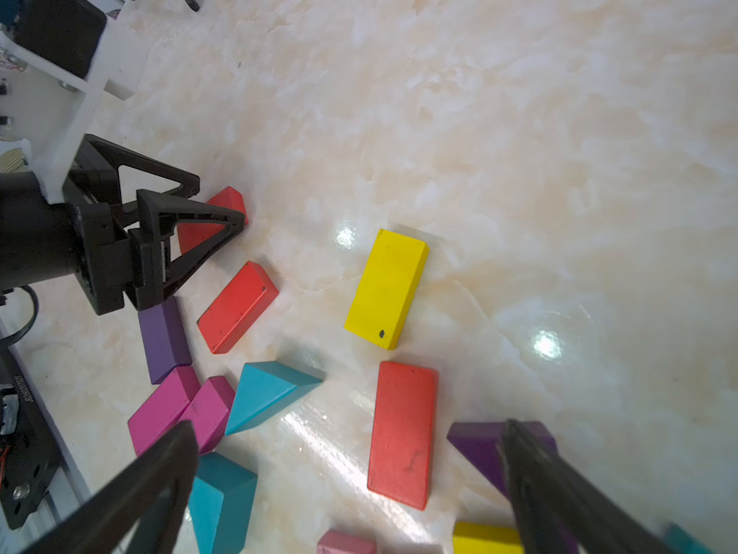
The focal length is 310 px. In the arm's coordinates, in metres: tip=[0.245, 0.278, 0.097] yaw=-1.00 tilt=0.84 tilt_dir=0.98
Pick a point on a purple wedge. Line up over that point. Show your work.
Purple wedge: at (475, 443)
Where the gripper would land: (404, 413)
Offset right in the picture ≈ 0.033 m
Offset up in the picture ≈ -0.007 m
Picture right, in the arm's axes = (cos(yaw), sin(yaw)) = (cos(-1.00), sin(-1.00)) = (0.540, -0.841)
Picture up, in the arm's axes = (-sin(yaw), cos(yaw)) = (0.841, 0.540)
Move = offset right · picture right + offset up · picture up = 0.033 · (0.540, -0.841) + (-0.007) · (0.841, 0.540) = (0.012, -0.032) m
Target = tip + move = (0.245, 0.278) + (0.012, -0.032) = (0.257, 0.246) m
Length of the move = √(0.012² + (-0.032)²) = 0.034 m
Lined up before moving (within 0.02 m)? 0.034 ≥ 0.02, so no
